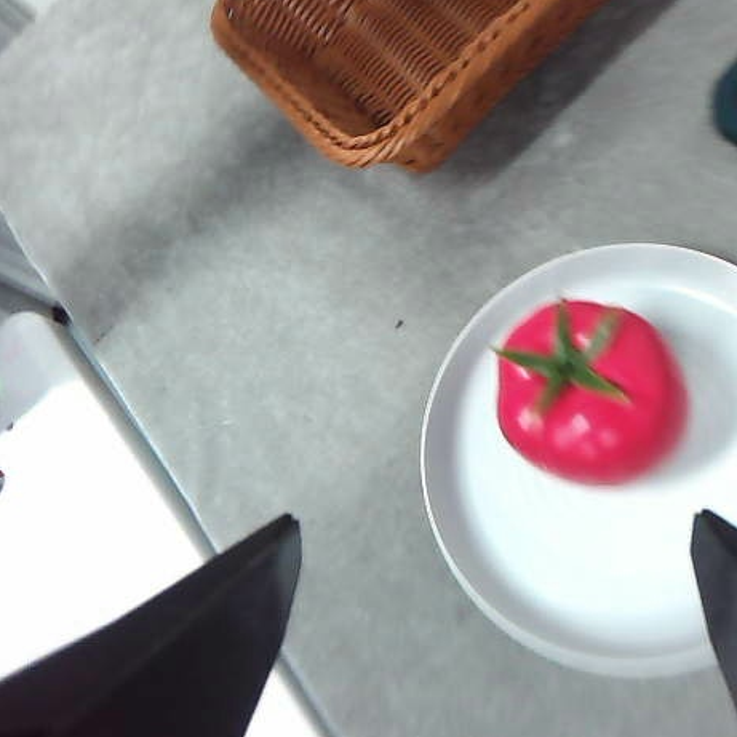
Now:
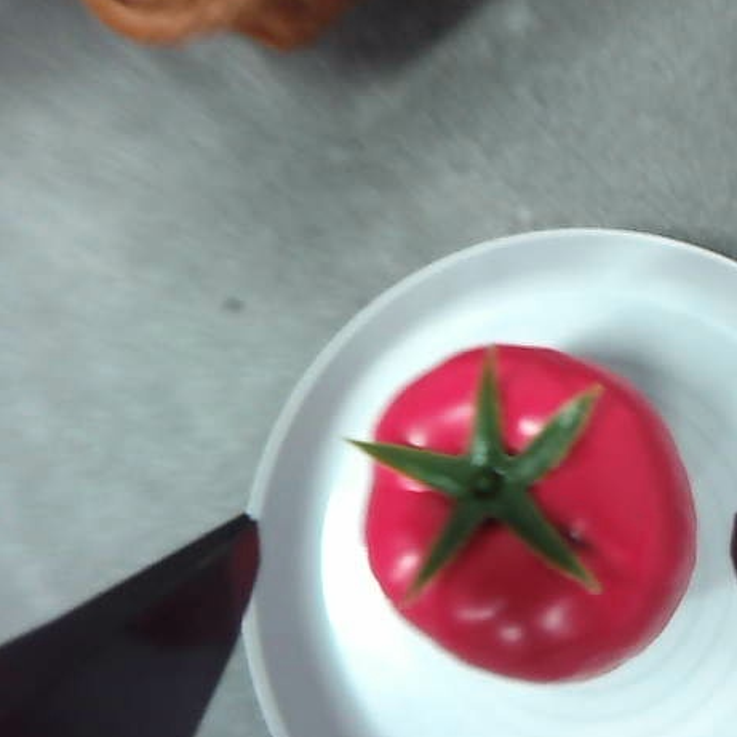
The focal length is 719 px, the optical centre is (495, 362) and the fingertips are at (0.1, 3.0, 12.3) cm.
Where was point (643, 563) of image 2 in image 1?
[655, 398]
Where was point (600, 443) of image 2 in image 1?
[627, 341]
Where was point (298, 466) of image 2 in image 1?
[448, 406]
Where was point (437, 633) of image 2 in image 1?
[543, 456]
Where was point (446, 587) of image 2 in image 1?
[547, 424]
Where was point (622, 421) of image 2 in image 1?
[639, 329]
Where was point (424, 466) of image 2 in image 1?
[531, 360]
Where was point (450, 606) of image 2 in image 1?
[550, 436]
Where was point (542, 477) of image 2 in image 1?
[596, 359]
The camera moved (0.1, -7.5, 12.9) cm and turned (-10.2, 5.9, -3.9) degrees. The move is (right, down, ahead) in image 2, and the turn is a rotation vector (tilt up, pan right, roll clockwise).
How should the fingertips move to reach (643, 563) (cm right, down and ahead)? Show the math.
Same point in image 1: (655, 398)
Lens distortion: small
With the camera's turn undone = (655, 398) rotated by (10.2, -5.9, 3.9) degrees = (581, 278)
Disparity in y = 278 − 563 = -285 px
Pixels from centre = 278 − 362 = -84 px
Depth = (focal length × move down − pixels from centre × move ahead) / disparity = (719 × (-7.5) − (-84) × 12.9) / (-285) = (-5392.5 − (-1083.6)) / (-285) = -4308.9 / (-285) = 15.1 cm
Right of the camera = (x − centre x) × depth / focal length = (643 − 495) × 15.1 / 719 = 3.1 cm
Down from the camera = (y − centre y) × depth / focal length = (563 − 362) × 15.1 / 719 = 4.2 cm
Offset = (right, down, depth) − fingertips = (3.1, 4.2, 15.1) − (0.1, 3.0, 12.3) = (3.0, 1.2, 2.8) cm
Between the fingers? no
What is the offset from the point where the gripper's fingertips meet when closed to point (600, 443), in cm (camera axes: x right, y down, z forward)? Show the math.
Same point in image 1: (627, 341)
Lens distortion: small
With the camera's turn undone = (627, 341) rotated by (10.2, -5.9, 3.9) degrees = (559, 219)
Disparity in y = 219 − 443 = -224 px
Pixels from centre = 219 − 362 = -143 px
Depth = (focal length × move down − pixels from centre × move ahead) / disparity = (719 × (-7.5) − (-143) × 12.9) / (-224) = (-5392.5 − (-1844.7)) / (-224) = -3547.8 / (-224) = 15.8 cm
Right of the camera = (x − centre x) × depth / focal length = (600 − 495) × 15.8 / 719 = 2.3 cm
Down from the camera = (y − centre y) × depth / focal length = (443 − 362) × 15.8 / 719 = 1.8 cm
Offset = (right, down, depth) − fingertips = (2.3, 1.8, 15.8) − (0.1, 3.0, 12.3) = (2.2, -1.2, 3.5) cm
Between the fingers? no
